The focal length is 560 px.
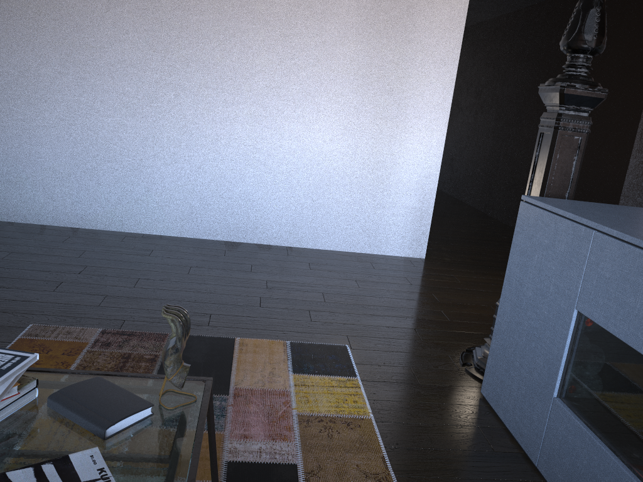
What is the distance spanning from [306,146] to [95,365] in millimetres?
2388

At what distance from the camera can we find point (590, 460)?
5.12ft

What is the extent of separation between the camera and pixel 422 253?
438 cm

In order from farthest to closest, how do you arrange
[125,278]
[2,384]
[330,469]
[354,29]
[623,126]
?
[623,126]
[354,29]
[125,278]
[330,469]
[2,384]

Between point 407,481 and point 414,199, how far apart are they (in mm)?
2807

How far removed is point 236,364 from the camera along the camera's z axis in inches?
89.8

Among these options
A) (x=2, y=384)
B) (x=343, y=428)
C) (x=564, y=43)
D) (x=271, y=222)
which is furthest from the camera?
(x=271, y=222)

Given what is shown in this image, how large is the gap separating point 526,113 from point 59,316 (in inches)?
207

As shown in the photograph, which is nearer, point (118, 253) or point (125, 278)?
point (125, 278)

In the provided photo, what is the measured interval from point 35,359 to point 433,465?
1.24 metres

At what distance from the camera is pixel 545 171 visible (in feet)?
7.48

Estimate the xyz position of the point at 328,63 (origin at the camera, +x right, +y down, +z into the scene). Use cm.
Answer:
(5, -128, 394)

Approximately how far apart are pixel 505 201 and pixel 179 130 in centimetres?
400

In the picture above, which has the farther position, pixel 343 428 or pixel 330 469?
pixel 343 428

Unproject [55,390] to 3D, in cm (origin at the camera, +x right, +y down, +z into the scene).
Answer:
(-58, 32, 122)

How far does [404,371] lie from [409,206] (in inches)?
80.6

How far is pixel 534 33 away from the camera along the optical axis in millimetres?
6094

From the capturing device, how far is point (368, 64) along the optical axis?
3.97 m

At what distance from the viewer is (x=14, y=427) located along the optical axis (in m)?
1.08

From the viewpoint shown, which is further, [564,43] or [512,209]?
[512,209]

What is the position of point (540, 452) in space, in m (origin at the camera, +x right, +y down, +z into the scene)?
(0.71, 0.68, 1.81)

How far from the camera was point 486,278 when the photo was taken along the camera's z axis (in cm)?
405

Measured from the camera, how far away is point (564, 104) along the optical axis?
7.23ft
